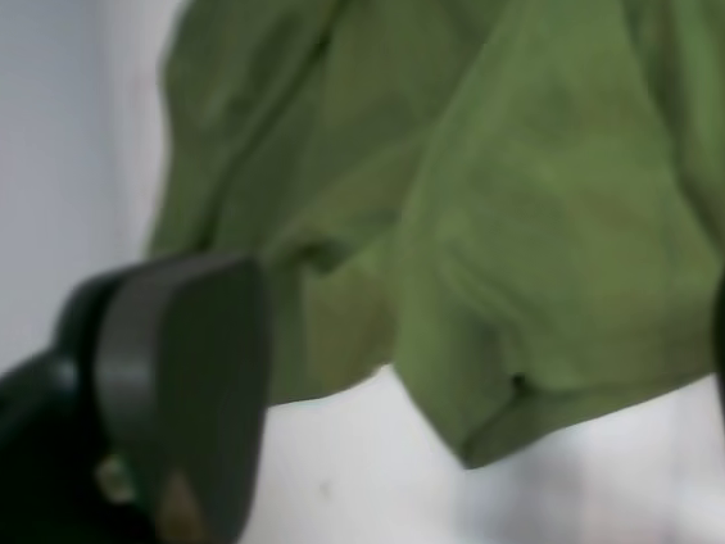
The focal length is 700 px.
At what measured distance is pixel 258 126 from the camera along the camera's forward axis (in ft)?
1.55

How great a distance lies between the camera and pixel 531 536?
270 millimetres

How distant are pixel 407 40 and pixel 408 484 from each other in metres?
0.22

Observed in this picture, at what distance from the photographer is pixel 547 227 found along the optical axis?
0.802ft

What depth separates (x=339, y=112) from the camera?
0.40 meters

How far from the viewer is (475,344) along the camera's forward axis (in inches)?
11.03

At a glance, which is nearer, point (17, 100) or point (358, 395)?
point (358, 395)

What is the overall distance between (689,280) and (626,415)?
0.06 metres

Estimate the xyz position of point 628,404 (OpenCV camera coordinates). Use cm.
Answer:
(8.9, 4.4, 22.3)

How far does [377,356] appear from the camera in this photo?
0.38 meters

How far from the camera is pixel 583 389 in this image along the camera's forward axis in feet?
0.79

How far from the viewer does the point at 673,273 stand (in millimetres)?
204

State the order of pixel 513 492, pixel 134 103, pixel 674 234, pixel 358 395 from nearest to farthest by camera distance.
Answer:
pixel 674 234 → pixel 513 492 → pixel 358 395 → pixel 134 103

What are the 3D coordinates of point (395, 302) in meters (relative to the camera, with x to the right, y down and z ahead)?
(0.017, 0.015, 0.343)

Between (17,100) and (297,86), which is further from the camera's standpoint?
(17,100)

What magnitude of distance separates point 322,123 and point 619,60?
219 millimetres

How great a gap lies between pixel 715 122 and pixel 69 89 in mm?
880

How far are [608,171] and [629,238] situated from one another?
23 mm

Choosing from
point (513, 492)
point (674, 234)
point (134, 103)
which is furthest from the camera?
point (134, 103)

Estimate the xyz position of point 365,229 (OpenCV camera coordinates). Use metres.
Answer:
(0.003, -0.021, 0.364)

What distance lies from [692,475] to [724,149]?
3.93 inches

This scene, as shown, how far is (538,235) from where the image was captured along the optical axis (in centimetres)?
24.8

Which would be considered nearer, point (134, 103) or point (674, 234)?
point (674, 234)
